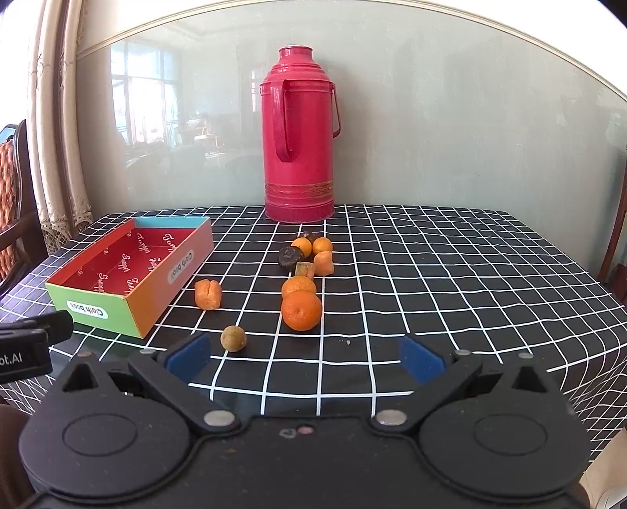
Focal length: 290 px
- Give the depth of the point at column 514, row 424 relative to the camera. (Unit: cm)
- 4.5cm
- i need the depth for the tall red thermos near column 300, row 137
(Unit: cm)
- 48.6cm
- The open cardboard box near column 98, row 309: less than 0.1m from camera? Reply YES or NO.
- NO
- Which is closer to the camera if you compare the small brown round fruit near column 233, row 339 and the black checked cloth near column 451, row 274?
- the small brown round fruit
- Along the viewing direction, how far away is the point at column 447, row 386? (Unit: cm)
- 6.6cm
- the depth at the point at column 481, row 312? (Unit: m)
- 0.301m
